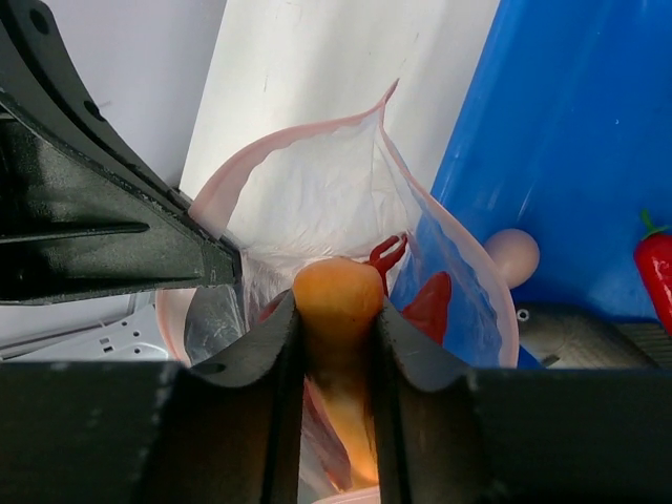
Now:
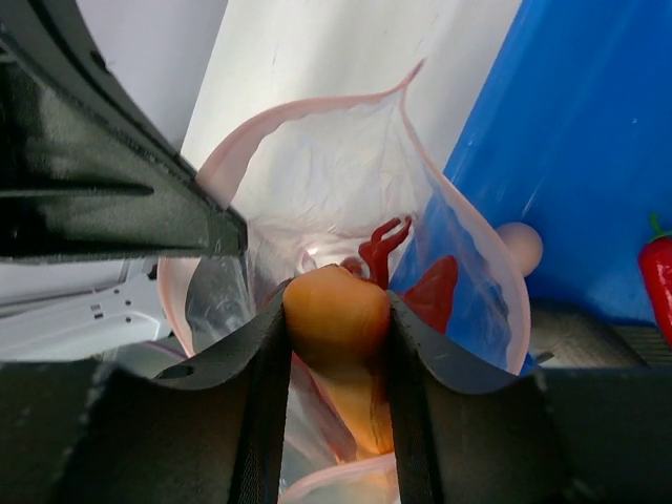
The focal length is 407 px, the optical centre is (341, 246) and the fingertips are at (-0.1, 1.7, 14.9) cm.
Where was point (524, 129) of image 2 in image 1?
[510, 137]
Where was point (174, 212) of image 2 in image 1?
[170, 246]
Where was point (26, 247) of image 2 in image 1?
[31, 289]
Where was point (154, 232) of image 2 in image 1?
[152, 266]
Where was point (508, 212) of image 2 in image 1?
[503, 219]
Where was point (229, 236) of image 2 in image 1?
[223, 265]
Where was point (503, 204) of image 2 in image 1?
[497, 211]
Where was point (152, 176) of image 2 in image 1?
[147, 214]
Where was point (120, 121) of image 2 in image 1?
[113, 164]
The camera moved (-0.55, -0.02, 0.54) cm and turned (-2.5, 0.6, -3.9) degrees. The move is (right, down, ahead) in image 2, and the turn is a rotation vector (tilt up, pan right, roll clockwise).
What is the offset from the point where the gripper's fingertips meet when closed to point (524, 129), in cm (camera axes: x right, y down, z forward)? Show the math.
In image 1: (510, 137)
Lens distortion: small
Corrected for the turn = (510, 137) rotated by (2.5, -0.6, 3.9) degrees = (515, 130)
Disparity in x = 515 - 524 = -9 px, too small to triangulate
Depth ≈ 30.4 cm
Right of the camera = (x - centre x) · depth / focal length = (524 - 341) · 30.4 / 407 = 13.7 cm
Down from the camera = (y - centre y) · depth / focal length = (129 - 246) · 30.4 / 407 = -8.7 cm
Offset = (right, down, depth) - fingertips = (13.7, -8.7, 30.4) - (-0.1, 1.7, 14.9) = (13.8, -10.4, 15.5) cm
Would closing now pinch that exact spot? no
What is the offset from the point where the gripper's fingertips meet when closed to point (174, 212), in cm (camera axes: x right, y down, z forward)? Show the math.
In image 1: (170, 246)
Lens distortion: small
Corrected for the turn = (170, 246) rotated by (2.5, -0.6, 3.9) degrees = (166, 216)
Disparity in x = 166 - 174 = -8 px, too small to triangulate
Depth ≈ 14.4 cm
Right of the camera = (x - centre x) · depth / focal length = (174 - 341) · 14.4 / 407 = -5.9 cm
Down from the camera = (y - centre y) · depth / focal length = (212 - 246) · 14.4 / 407 = -1.2 cm
Offset = (right, down, depth) - fingertips = (-5.9, -1.2, 14.4) - (-0.1, 1.7, 14.9) = (-5.8, -2.9, -0.5) cm
Would closing now pinch that exact spot? no
